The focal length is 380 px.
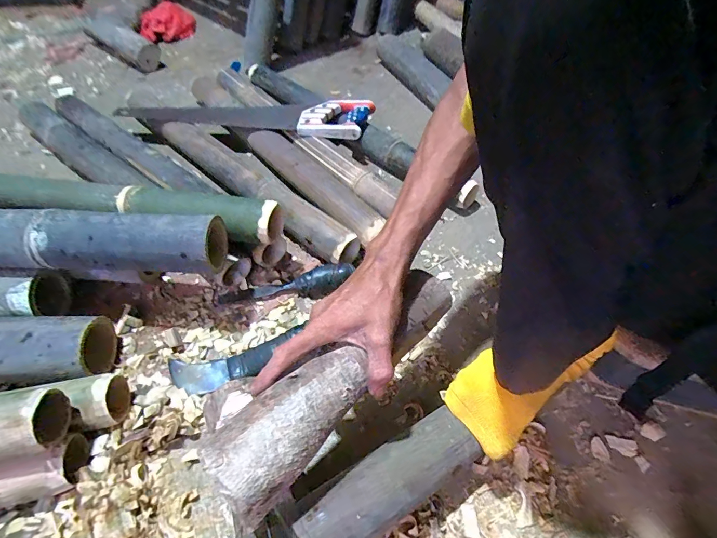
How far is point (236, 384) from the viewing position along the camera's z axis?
1.330 feet

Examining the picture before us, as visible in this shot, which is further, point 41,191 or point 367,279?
point 41,191

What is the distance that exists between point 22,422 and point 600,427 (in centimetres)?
60.5

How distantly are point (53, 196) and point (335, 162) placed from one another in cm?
43.8

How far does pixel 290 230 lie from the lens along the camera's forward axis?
2.054ft

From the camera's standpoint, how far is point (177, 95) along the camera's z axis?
955 mm

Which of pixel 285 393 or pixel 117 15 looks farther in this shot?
pixel 117 15

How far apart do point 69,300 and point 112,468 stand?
9.25 inches

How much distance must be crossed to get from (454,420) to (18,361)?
1.546ft

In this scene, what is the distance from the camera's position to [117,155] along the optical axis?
0.69 m

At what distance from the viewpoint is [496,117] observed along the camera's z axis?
0.22m

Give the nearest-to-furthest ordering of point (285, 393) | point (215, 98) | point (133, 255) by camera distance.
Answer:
point (285, 393) → point (133, 255) → point (215, 98)

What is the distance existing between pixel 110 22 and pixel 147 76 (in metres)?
0.30

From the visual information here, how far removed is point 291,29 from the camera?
985mm

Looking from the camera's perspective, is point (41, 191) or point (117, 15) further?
point (117, 15)

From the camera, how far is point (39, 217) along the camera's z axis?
0.44 metres

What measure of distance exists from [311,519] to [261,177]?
0.51 meters

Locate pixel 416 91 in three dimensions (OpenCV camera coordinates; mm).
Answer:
(136, -417, 893)

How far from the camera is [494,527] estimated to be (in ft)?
1.29

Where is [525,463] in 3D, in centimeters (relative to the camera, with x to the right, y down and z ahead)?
(18.9, 22.1, 43.0)

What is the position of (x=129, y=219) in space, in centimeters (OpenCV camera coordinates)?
(-26.3, -5.7, 43.7)

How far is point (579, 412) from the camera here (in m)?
0.48

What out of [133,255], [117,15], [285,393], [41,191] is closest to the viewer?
[285,393]
